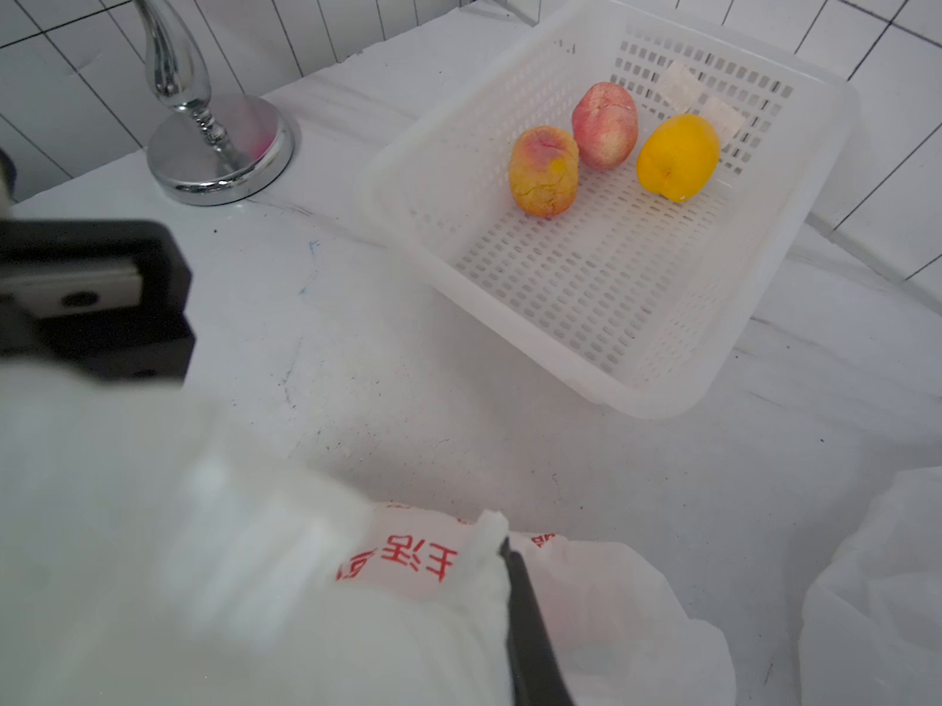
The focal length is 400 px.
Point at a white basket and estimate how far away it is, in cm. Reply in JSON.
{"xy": [624, 287], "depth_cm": 37.2}
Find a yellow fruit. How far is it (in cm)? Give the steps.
Position in the image: (679, 157)
Edge pixels: (648, 138), (712, 175)
Size in the image = √((712 - 648)² + (175 - 138)²) = 74 px
True size ≈ 6.8 cm
Distance from the camera = focal length · true size / size in the image = 400 · 6.8 / 74 = 36.8 cm
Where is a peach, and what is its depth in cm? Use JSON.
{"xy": [604, 116], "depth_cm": 38.2}
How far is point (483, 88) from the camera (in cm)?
33.5
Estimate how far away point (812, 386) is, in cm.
33.7
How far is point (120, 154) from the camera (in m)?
0.486
